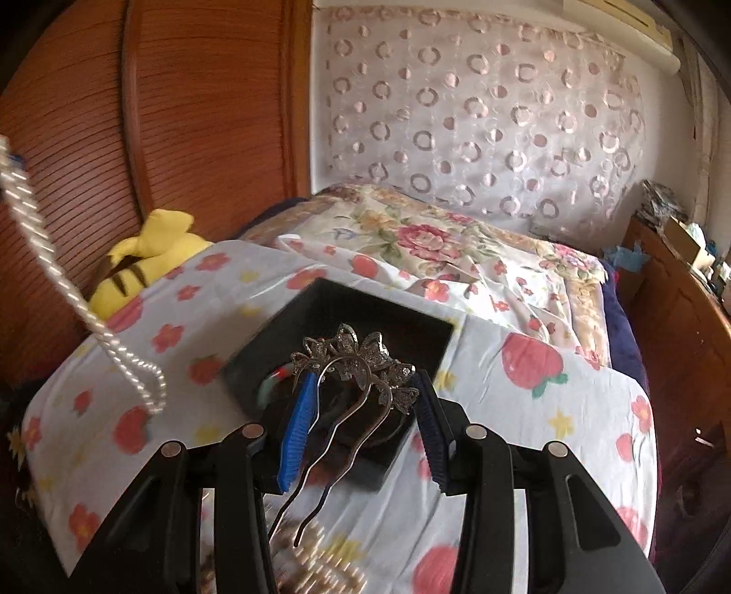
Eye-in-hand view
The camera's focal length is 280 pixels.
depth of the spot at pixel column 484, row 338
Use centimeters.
roughly 27.6 cm
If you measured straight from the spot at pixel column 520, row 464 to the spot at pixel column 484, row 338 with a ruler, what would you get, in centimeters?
roughly 22.8 cm
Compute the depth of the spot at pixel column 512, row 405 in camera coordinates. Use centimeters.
roughly 21.4 cm
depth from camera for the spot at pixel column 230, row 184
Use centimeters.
roughly 89.7 cm
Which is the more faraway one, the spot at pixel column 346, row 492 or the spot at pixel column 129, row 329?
the spot at pixel column 129, row 329
